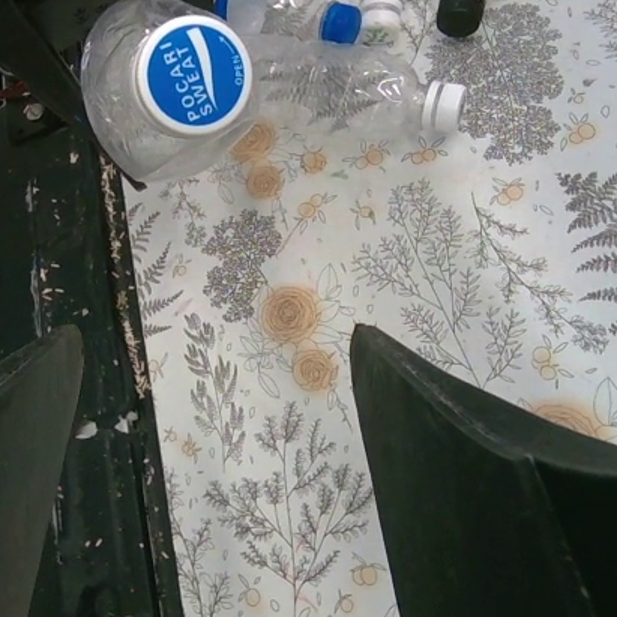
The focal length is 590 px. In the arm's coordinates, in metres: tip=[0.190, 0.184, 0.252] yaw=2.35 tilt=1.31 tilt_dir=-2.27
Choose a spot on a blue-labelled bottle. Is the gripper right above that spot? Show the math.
Blue-labelled bottle: at (258, 0)
Where the gripper would land: (352, 448)
Offset right in the image ~ -0.031 m
Offset up in the image ~ 0.317 m
Image right, in the arm's axes = (cos(yaw), sin(yaw)) = (cos(2.35), sin(2.35)) = (-0.703, 0.711)
Image up, in the arm's axes = (-sin(yaw), cos(yaw)) = (-0.711, -0.703)
Move = offset right * image right + offset up * image up = -0.031 * (-0.703, 0.711) + 0.317 * (-0.711, -0.703) = (-0.204, -0.245) m
Goal = tip + move = (0.190, 0.184) + (-0.204, -0.245) = (-0.014, -0.061) m
Distance to move = sqrt((-0.204)**2 + (-0.245)**2) = 0.319 m
Lined up (within 0.02 m)? 0.319 >= 0.02, so no
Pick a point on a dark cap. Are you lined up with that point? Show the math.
Dark cap: at (463, 2)
Where the gripper would land: (352, 448)
Offset right in the image ~ 0.107 m
Offset up in the image ~ 0.281 m
Image right, in the arm's axes = (cos(yaw), sin(yaw)) = (cos(2.35), sin(2.35)) = (-0.703, 0.711)
Image up, in the arm's axes = (-sin(yaw), cos(yaw)) = (-0.711, -0.703)
Move = offset right * image right + offset up * image up = 0.107 * (-0.703, 0.711) + 0.281 * (-0.711, -0.703) = (-0.275, -0.121) m
Goal = tip + move = (0.190, 0.184) + (-0.275, -0.121) = (-0.085, 0.063) m
Distance to move = sqrt((-0.275)**2 + (-0.121)**2) = 0.300 m
Lined up (within 0.02 m)? 0.300 >= 0.02, so no
